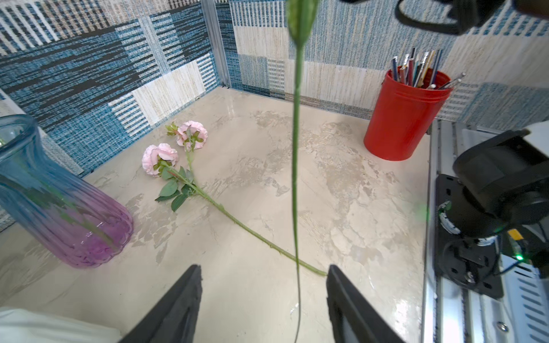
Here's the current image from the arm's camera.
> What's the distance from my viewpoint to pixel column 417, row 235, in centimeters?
32.1 cm.
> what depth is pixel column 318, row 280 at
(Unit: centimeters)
The depth is 28.7 cm.
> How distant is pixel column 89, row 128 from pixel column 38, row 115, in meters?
roughly 0.093 m
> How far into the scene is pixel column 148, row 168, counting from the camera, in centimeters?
Estimated at 43.2 cm.
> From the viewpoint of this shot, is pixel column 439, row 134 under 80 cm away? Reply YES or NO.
YES
